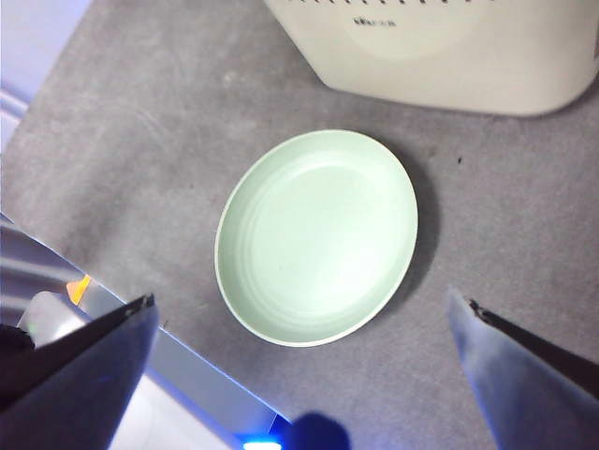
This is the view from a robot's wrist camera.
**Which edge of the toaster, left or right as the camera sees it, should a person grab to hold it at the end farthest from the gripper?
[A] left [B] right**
[B]

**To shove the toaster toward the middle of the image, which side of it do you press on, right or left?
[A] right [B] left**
[A]

